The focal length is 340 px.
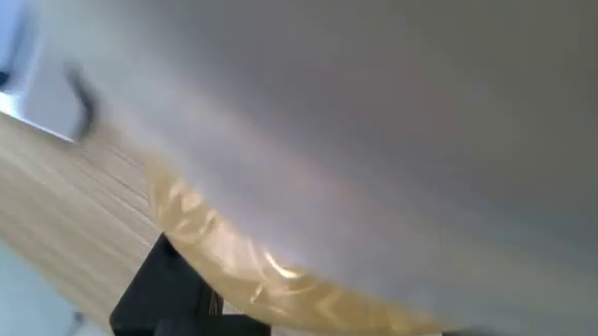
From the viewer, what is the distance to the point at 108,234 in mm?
199

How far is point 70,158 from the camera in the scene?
211 mm

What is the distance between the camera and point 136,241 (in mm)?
199

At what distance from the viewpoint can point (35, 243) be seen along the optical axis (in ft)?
0.665

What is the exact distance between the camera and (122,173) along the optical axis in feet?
0.676

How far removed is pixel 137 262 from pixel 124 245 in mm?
12

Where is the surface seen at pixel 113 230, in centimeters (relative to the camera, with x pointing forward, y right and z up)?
(20.0, -11.2, -3.8)

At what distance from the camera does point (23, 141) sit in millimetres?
216

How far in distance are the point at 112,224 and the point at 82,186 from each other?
3.3 cm

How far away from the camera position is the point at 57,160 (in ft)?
0.692

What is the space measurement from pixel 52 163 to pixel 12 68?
67mm

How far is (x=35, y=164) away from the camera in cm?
21.2

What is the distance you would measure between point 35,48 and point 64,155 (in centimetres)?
7.6

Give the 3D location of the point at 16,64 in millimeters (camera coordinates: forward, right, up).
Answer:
(212, -183, 67)

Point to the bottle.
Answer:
[267, 265]
